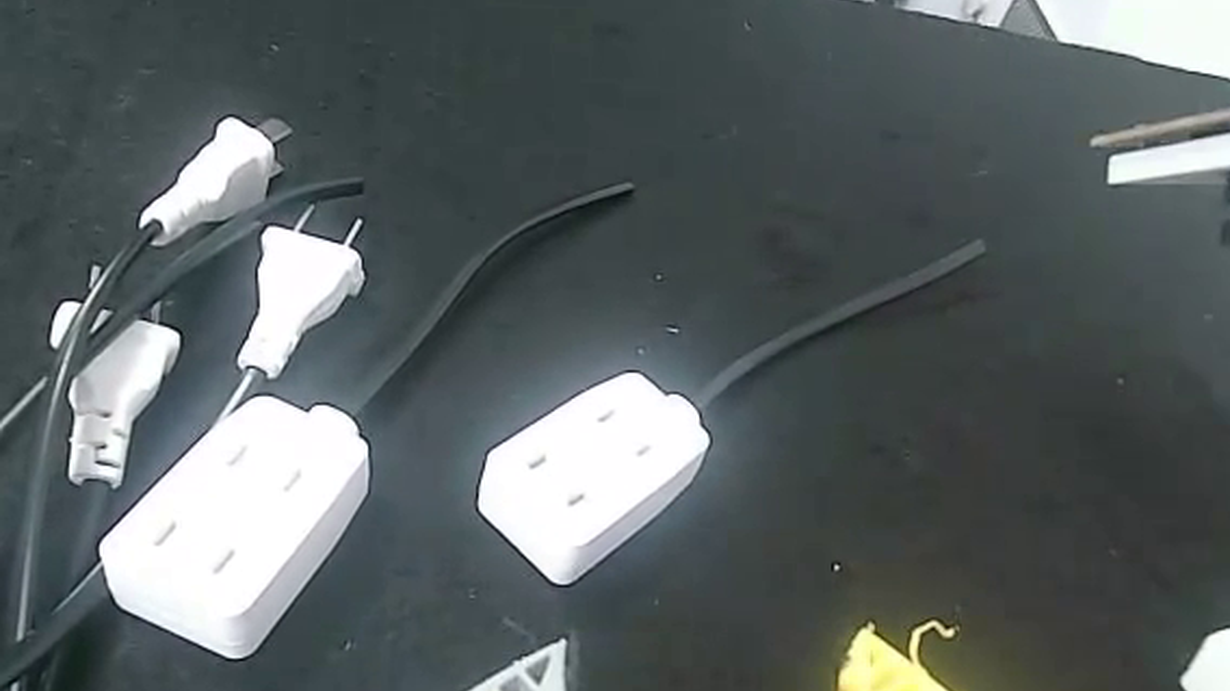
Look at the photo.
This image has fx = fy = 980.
(1) Give me a length estimate for the smaller outlet block at (x=592, y=475).
Solution: I'd guess 54 mm.
(2) Determine whether the three-way outlet block at (x=232, y=520) is narrower than 59 mm. Yes or no?
Solution: Yes
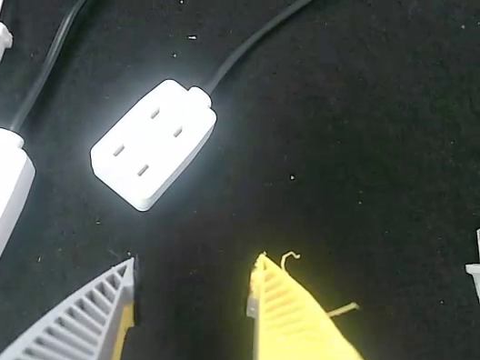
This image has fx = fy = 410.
(3) Give me a length estimate for the white outlet socket.
Solution: I'd guess 56 mm.
(4) Determine whether the white outlet socket is narrower than 20 mm. Yes or no?
Solution: No
